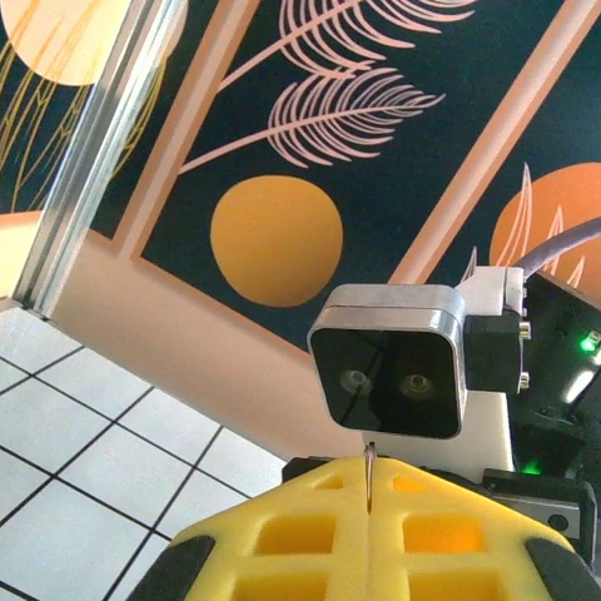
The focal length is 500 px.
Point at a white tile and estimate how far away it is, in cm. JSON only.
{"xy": [64, 547], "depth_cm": 39.1}
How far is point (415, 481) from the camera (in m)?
0.08
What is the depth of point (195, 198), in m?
0.65
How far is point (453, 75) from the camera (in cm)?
59.0
